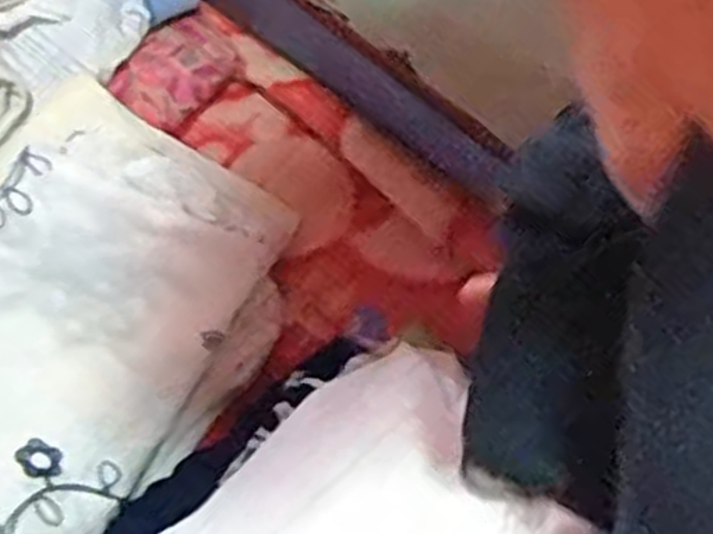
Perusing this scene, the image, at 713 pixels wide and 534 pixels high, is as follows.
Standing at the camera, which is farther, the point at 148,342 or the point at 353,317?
the point at 353,317

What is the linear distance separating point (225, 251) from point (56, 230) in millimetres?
108

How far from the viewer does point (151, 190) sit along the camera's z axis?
0.653 metres

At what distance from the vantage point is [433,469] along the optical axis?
0.587 metres

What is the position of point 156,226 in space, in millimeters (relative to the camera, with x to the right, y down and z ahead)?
(-130, -28, 639)

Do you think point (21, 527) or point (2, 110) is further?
point (2, 110)

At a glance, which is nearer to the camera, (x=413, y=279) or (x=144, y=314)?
(x=144, y=314)

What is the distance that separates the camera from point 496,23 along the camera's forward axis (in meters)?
1.430

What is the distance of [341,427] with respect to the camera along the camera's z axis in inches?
23.83

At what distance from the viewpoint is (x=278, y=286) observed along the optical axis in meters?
0.722

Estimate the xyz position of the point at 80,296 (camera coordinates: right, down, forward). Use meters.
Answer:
(-0.175, 0.017, 0.630)

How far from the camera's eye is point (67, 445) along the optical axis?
631 millimetres

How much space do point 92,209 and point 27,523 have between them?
0.648 feet

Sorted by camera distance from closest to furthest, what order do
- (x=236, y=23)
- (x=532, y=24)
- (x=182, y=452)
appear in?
(x=182, y=452) → (x=236, y=23) → (x=532, y=24)

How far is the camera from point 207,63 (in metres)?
0.738

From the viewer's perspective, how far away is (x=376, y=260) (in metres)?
0.730

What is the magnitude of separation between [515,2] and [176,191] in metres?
0.929

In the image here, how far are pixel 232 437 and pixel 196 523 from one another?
0.425ft

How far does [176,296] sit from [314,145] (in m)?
0.183

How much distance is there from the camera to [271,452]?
2.001 feet

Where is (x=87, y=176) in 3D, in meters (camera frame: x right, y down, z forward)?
(-0.174, -0.061, 0.635)

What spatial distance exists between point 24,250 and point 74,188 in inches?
1.93

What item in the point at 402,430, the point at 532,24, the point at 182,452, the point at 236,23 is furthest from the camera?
the point at 532,24
